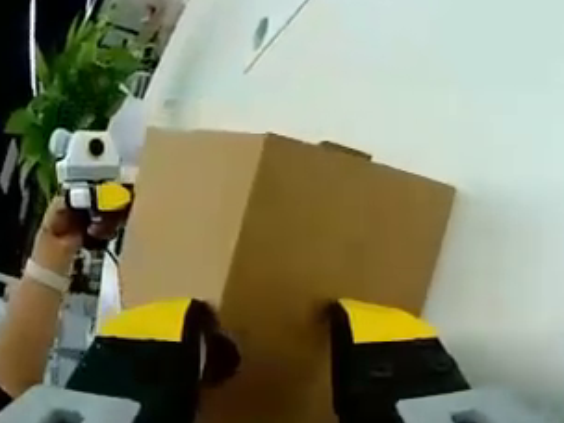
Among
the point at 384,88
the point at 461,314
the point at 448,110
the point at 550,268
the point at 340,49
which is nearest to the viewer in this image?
the point at 550,268

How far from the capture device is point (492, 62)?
148 millimetres

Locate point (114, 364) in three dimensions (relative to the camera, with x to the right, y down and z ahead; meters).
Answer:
(-0.037, 0.038, 0.081)

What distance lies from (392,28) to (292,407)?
20.9cm

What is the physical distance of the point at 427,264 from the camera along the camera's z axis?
0.155m

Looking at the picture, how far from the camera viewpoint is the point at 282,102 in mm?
333

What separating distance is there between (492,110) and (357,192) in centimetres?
7.8

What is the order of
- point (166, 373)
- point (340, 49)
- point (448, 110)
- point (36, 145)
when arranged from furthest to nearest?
1. point (36, 145)
2. point (340, 49)
3. point (448, 110)
4. point (166, 373)

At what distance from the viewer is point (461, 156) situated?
162 mm

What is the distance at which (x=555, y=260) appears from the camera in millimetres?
115

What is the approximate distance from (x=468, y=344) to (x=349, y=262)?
6.8 centimetres

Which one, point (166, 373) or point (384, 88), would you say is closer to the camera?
point (166, 373)

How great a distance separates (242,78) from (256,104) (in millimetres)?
77

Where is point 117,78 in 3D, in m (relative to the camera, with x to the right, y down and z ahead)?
(-0.309, -0.241, 0.655)

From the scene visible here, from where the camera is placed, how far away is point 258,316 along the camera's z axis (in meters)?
0.117

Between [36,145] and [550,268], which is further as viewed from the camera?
[36,145]

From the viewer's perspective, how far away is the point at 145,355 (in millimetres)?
86

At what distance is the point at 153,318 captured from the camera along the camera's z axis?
10.2 cm

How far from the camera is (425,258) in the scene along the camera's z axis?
153 millimetres

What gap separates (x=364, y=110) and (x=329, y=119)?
3.7 centimetres

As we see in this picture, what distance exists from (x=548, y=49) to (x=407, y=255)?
0.332 feet

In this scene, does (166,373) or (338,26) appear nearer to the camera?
(166,373)

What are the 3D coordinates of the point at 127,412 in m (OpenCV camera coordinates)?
(-0.028, 0.041, 0.065)
